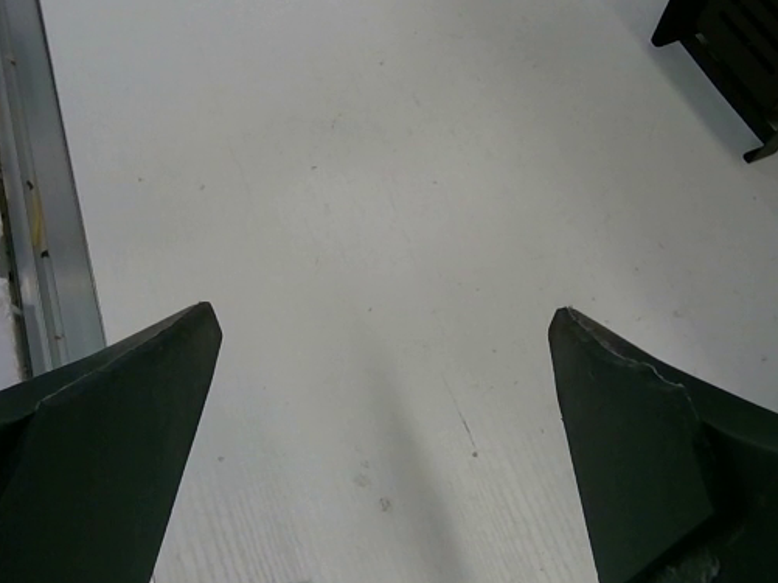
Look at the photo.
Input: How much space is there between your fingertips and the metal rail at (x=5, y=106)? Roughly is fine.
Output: 36cm
